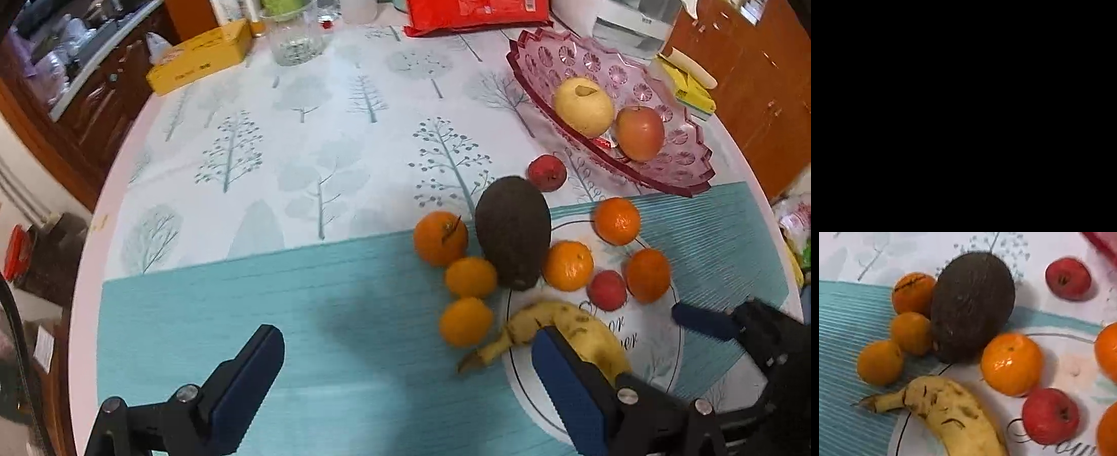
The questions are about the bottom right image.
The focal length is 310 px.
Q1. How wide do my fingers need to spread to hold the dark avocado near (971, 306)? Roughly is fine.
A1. 5 centimeters.

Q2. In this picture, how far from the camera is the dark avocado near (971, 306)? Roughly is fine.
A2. 19 centimeters.

